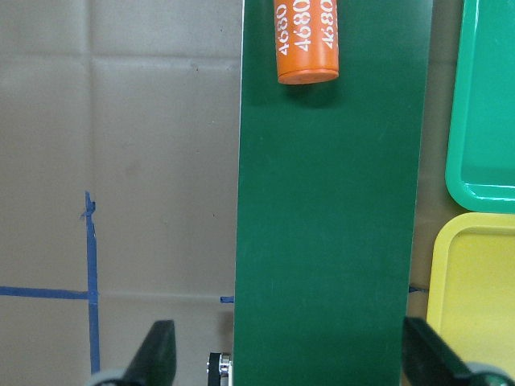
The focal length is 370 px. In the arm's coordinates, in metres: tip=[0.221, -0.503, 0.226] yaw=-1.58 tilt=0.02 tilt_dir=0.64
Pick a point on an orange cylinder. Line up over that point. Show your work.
Orange cylinder: pixel (306, 23)
Where the gripper would land: (276, 247)
Gap right in the picture: about 0.020 m
Gap up in the picture: about 0.167 m
Picture right, in the arm's axes = (cos(yaw), sin(yaw)) = (cos(-1.58), sin(-1.58)) = (-0.009, -1.000)
Picture up, in the arm's axes = (-sin(yaw), cos(yaw)) = (1.000, -0.009)
Move = gap right * picture right + gap up * picture up = 0.020 * (-0.009, -1.000) + 0.167 * (1.000, -0.009) = (0.167, -0.022) m
Goal = tip + move = (0.221, -0.503) + (0.167, -0.022) = (0.388, -0.525) m
Distance to move = sqrt(0.167^2 + (-0.022)^2) = 0.168 m
Lined up already (within 0.02 m)? 0.168 >= 0.02, so no
